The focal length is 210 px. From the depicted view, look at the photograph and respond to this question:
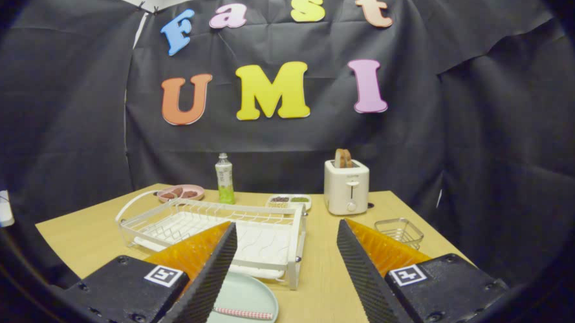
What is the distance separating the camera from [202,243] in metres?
0.108

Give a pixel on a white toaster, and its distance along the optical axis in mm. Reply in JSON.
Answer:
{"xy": [347, 187], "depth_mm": 572}

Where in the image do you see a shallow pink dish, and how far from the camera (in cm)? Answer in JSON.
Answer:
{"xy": [182, 192], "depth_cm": 77.9}

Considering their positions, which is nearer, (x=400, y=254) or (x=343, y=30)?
(x=400, y=254)

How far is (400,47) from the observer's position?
0.763 meters

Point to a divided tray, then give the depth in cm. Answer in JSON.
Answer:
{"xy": [290, 201], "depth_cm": 74.6}

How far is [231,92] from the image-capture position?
0.888 meters

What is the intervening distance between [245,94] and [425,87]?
87.1 centimetres

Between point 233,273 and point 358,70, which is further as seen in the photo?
point 358,70

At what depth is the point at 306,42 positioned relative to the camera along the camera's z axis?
0.822 meters

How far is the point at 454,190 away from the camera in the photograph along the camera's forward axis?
0.719 m

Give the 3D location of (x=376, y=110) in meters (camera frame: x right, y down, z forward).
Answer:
(0.399, -0.257, 0.849)

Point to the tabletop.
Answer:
[322,305]

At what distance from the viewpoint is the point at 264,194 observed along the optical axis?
89.2cm

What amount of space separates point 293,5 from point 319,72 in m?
0.485

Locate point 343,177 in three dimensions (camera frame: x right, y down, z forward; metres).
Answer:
(0.159, 0.056, 0.578)

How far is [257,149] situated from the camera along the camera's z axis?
0.917 m

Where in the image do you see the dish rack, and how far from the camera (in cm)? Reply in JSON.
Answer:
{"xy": [259, 242], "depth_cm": 42.5}

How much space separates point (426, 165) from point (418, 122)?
0.243 metres

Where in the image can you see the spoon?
(243, 313)

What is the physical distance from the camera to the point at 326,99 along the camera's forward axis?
86.2cm

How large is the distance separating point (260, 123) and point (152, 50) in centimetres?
89.5

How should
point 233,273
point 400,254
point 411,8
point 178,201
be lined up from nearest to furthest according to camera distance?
point 400,254 → point 233,273 → point 178,201 → point 411,8
